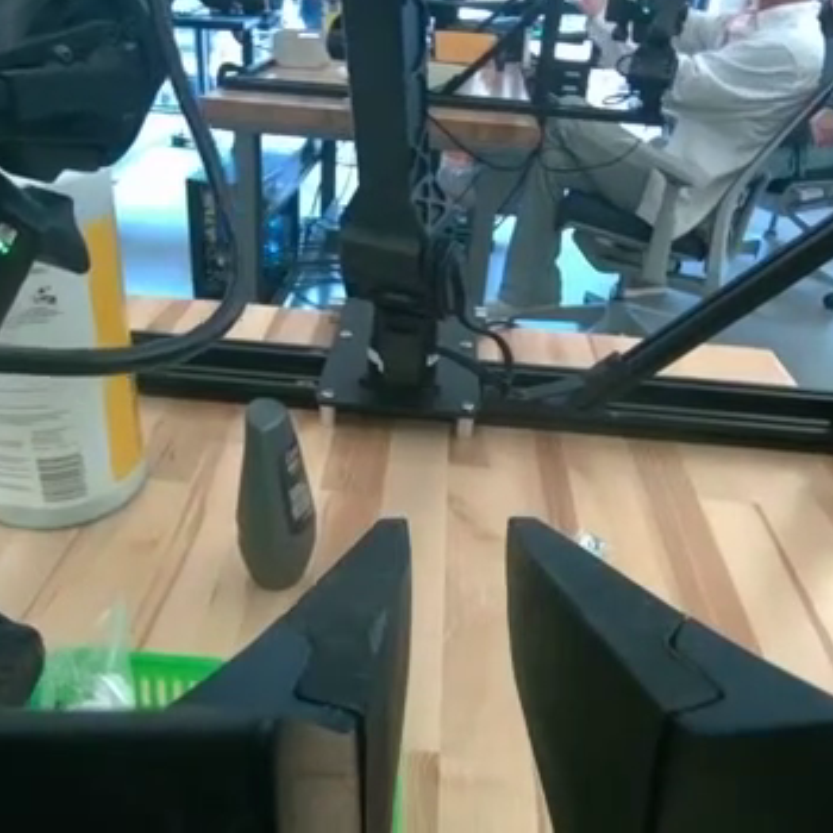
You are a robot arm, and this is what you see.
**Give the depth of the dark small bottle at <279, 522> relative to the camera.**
0.415 m

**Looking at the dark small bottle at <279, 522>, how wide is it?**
0.038 m

